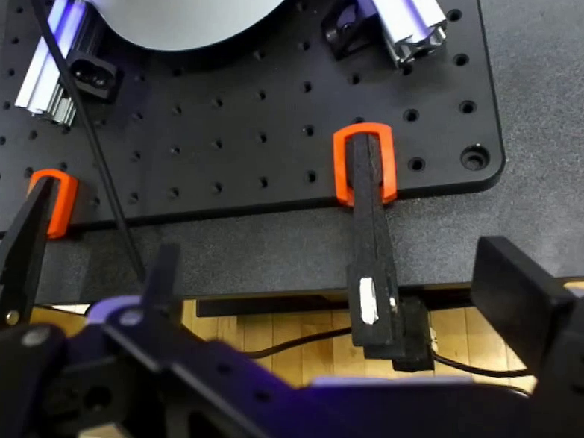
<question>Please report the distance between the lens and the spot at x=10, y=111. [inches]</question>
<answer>13.4 in or so.</answer>
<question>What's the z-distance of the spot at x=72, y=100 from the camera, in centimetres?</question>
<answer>Somewhere near 32.0 cm.</answer>
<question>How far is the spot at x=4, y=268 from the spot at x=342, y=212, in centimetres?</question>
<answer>Around 17.9 cm, point to point.</answer>
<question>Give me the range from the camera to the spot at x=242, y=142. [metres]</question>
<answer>The spot at x=242, y=142 sits about 0.293 m away.</answer>
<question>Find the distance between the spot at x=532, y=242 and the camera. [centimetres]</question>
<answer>Depth: 25.9 cm.</answer>
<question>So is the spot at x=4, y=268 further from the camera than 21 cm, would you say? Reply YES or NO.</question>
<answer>YES</answer>
